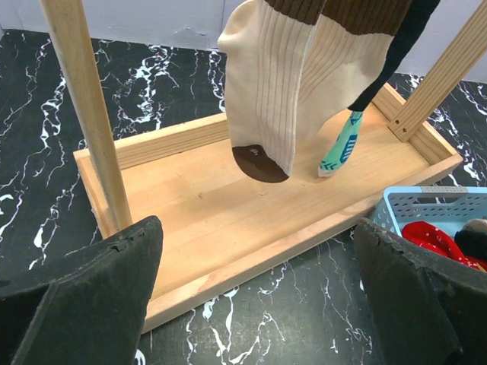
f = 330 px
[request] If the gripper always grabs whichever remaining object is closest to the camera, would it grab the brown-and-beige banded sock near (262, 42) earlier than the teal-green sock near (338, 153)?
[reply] Yes
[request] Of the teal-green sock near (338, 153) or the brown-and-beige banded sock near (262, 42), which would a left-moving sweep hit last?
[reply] The brown-and-beige banded sock
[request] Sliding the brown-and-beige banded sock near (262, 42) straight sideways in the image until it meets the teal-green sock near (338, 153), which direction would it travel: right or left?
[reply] Right
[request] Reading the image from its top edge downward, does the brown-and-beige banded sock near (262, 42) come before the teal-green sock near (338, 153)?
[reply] Yes
